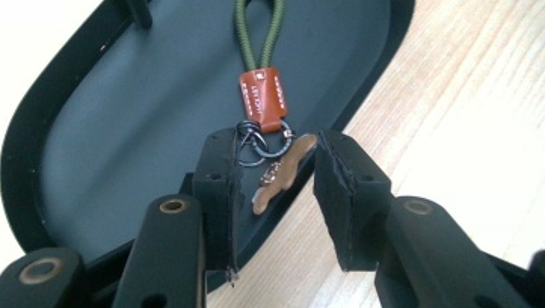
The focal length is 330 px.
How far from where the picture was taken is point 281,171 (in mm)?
201

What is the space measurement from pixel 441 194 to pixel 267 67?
0.149m

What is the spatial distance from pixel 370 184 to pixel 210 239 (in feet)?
0.136

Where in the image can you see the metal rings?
(261,141)

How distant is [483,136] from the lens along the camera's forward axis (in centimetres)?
24.3

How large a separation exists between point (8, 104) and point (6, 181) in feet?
0.186

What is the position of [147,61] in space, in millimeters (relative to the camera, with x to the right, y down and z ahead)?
(-81, -60, 209)

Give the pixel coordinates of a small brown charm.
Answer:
(283,178)

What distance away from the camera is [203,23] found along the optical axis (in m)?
0.217

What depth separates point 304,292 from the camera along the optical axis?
0.701 ft

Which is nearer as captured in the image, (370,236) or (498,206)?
(370,236)

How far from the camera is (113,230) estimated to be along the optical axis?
0.651 ft

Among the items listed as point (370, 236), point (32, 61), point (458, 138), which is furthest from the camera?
point (458, 138)

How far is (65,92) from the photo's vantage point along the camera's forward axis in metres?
0.195

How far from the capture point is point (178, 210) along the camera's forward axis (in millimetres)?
73

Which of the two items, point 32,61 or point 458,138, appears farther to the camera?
point 458,138

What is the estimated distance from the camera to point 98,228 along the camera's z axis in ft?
0.646

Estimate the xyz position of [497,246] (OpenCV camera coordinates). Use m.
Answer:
(0.159, 0.066, 0.237)
